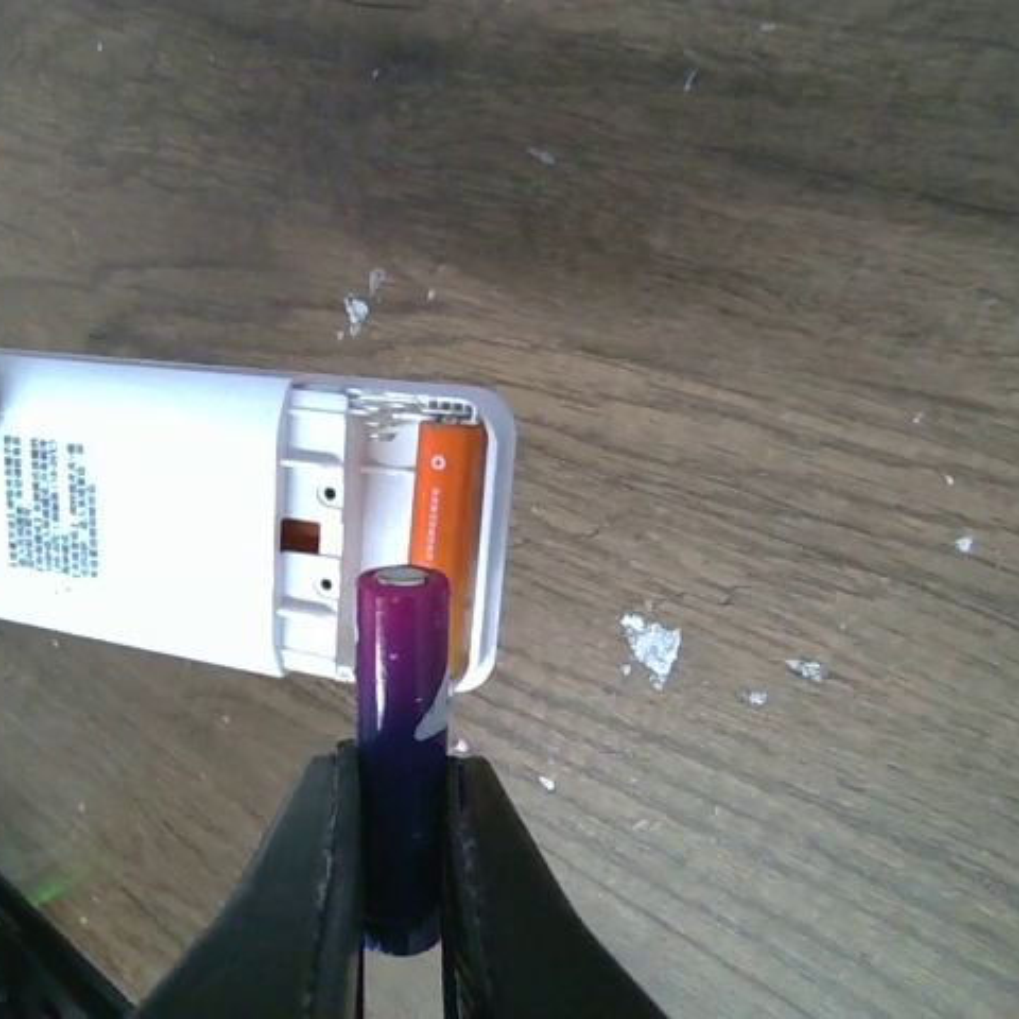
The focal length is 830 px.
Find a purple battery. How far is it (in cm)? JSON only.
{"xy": [406, 744], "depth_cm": 8.5}
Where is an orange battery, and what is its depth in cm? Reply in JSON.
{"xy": [444, 531], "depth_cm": 13.3}
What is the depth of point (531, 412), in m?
0.277
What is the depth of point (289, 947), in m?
0.055
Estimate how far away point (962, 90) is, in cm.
21.5
